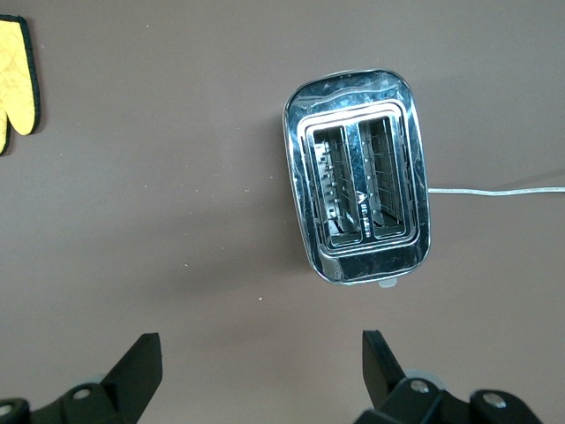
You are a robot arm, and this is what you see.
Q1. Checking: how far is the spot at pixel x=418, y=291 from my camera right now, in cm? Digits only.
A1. 60.0

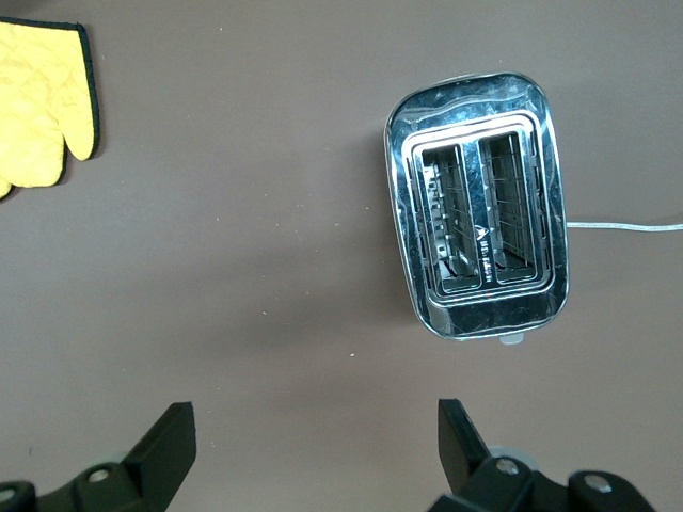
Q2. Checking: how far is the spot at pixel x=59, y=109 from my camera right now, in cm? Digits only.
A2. 58.3

